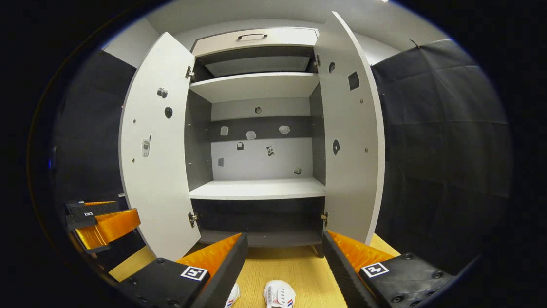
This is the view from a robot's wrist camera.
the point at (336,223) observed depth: 36 cm
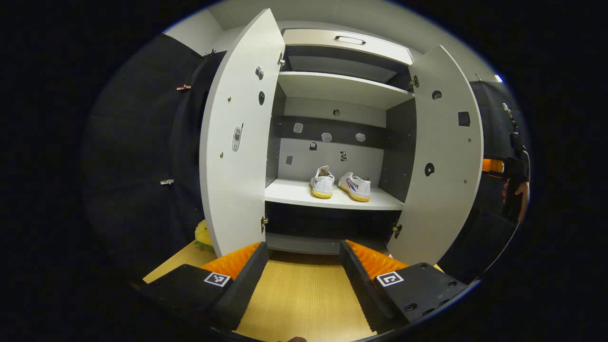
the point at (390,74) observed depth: 47 cm
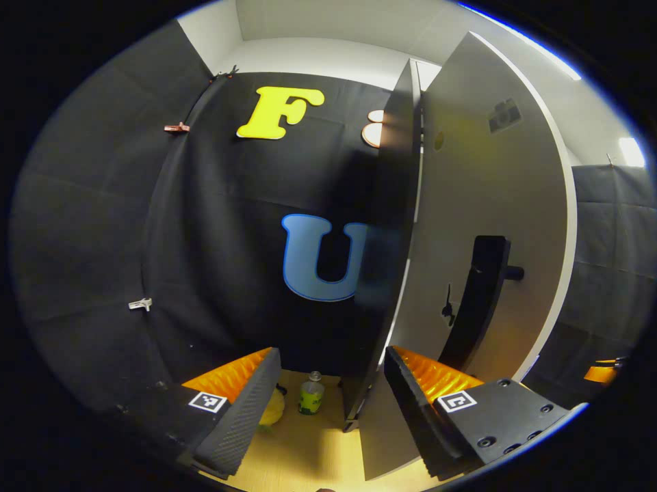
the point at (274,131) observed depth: 67 cm
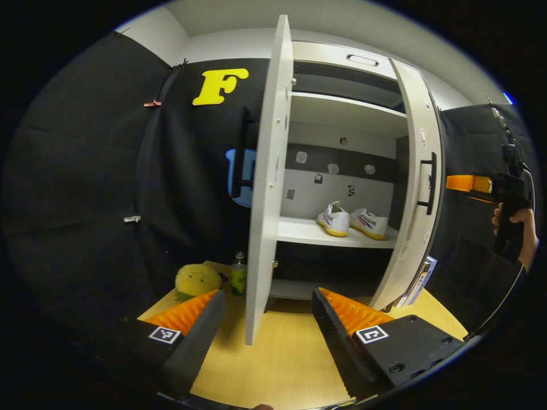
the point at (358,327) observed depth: 8 cm
